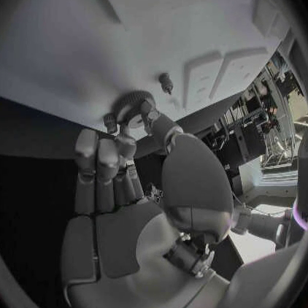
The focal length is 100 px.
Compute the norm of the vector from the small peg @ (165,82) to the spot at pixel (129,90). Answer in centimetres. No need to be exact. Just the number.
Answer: 4
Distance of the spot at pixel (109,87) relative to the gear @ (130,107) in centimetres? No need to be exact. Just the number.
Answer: 3
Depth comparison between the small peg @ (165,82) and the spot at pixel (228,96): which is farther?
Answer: spot at pixel (228,96)
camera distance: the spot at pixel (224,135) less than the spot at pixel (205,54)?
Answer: no
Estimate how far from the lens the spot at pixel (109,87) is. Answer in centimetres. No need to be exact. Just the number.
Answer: 9
